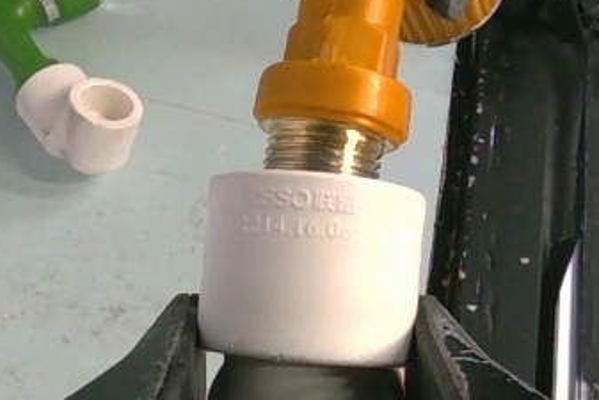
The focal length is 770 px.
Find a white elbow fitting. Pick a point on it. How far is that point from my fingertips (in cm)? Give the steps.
Where the fingertips would meet: at (312, 308), depth ≈ 14.9 cm
White elbow fitting: at (82, 112), depth ≈ 33.8 cm
Ahead = object depth - fingertip depth = 33.8 - 14.9 = 18.9 cm
Right of the fingertips ≈ -10.5 cm
Down from the fingertips ≈ -6.4 cm
Total distance = sqrt(ahead^2 + right^2 + down^2) = sqrt(18.9^2 + (-10.5)^2 + (-6.4)^2) = 22.5 cm
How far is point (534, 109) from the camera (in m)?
0.422
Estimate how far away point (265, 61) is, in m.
0.425
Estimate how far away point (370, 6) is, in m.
0.126
